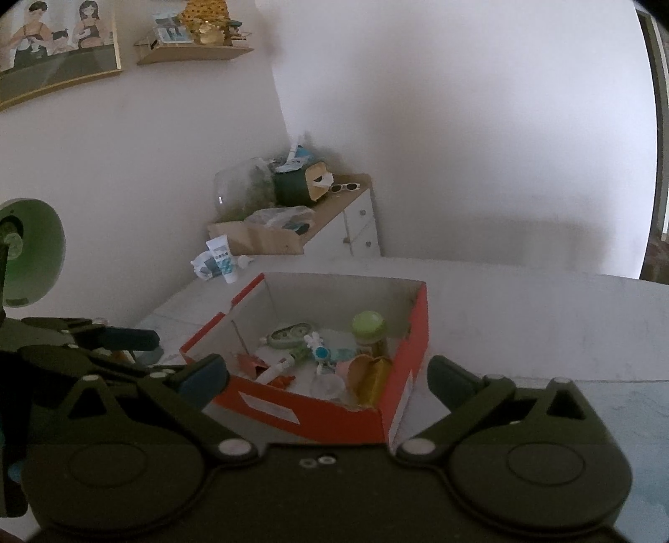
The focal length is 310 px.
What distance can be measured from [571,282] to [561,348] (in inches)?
7.57

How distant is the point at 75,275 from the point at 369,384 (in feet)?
2.327

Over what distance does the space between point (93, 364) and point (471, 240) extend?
1.309 m

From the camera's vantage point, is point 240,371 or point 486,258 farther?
point 486,258

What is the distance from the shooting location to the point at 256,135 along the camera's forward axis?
1.104 m

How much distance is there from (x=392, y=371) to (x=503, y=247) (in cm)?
110.6

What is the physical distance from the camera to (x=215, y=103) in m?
0.899

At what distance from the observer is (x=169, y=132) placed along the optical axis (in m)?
0.764

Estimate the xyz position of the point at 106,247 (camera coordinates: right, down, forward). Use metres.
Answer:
(-0.567, -0.097, 0.644)

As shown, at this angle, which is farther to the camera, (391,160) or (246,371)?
(391,160)

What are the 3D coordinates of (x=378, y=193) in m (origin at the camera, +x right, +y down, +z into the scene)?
(0.210, -0.388, 1.266)

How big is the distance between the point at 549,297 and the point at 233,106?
1136mm

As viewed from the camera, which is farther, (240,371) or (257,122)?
(257,122)

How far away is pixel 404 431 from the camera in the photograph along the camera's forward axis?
332 mm

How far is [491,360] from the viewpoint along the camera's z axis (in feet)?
1.274

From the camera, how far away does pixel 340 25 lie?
2.968 feet

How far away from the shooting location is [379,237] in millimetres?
1381

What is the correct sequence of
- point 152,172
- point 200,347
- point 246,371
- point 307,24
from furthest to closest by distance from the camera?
point 307,24, point 152,172, point 246,371, point 200,347

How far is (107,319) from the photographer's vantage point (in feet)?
2.151

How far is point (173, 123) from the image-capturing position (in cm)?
76.8

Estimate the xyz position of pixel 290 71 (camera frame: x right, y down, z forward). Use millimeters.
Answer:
(-162, -915, 1096)

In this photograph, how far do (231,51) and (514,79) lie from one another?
995 mm

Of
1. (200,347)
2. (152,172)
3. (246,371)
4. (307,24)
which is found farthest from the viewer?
(307,24)
